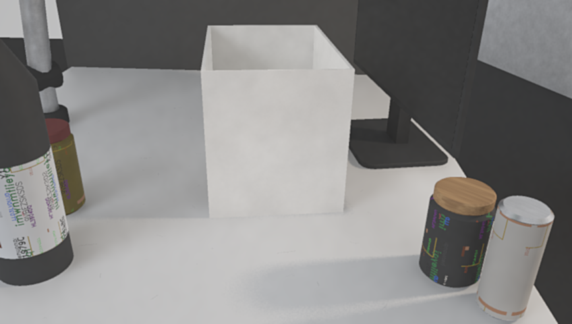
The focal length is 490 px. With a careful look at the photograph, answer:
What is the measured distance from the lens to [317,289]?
586mm

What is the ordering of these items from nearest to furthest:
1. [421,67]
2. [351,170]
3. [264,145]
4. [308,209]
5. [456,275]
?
[456,275] < [264,145] < [308,209] < [421,67] < [351,170]

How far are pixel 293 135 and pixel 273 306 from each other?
235 mm

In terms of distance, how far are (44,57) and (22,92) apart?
50.3 centimetres

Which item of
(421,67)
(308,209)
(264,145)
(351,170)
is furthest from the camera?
(351,170)

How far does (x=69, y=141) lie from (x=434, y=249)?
50.9 centimetres

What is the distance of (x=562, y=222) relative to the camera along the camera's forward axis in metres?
2.142

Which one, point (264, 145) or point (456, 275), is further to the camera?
point (264, 145)

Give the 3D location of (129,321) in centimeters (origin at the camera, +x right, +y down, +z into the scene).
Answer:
(-17.1, 17.4, 53.5)

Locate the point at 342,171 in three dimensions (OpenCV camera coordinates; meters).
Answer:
(0.083, 0.013, 0.712)

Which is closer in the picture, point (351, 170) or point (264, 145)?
point (264, 145)

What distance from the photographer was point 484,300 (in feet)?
1.800

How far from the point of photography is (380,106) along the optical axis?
3.842ft

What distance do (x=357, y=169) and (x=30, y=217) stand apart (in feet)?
1.721

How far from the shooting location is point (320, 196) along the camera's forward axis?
0.727 m

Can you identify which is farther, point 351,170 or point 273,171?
point 351,170

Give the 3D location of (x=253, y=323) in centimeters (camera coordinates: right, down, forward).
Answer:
(-3.5, 17.6, 53.5)

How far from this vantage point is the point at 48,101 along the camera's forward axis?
990mm

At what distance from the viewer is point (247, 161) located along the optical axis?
2.256 ft

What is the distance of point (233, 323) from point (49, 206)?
0.252 m

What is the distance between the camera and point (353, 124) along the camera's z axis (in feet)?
3.400

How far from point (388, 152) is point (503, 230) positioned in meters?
0.420

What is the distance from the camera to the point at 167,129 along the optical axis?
1.021 meters
